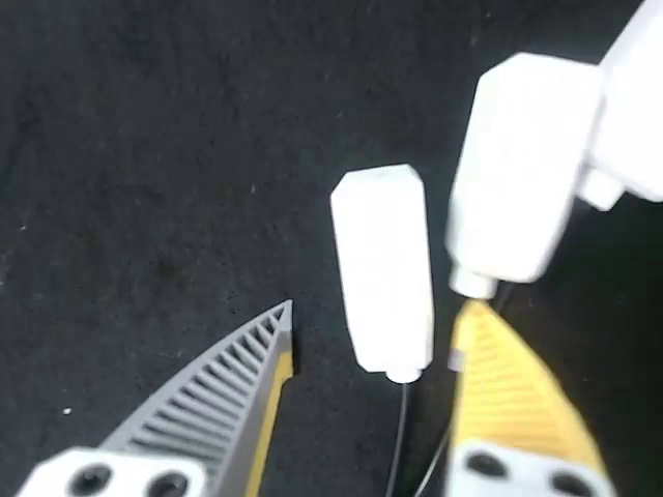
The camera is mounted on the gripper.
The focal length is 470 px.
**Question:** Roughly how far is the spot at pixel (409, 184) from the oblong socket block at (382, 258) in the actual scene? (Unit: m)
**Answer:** 0.019 m

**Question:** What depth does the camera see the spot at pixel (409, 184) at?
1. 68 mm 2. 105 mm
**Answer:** 2.

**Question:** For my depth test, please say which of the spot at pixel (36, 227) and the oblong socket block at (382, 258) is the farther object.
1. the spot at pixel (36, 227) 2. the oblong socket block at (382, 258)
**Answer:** 1.

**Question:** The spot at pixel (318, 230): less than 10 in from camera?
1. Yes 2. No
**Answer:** 1.

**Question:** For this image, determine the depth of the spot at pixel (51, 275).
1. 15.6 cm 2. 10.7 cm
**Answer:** 1.

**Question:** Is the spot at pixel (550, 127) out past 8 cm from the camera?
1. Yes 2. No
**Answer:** 1.

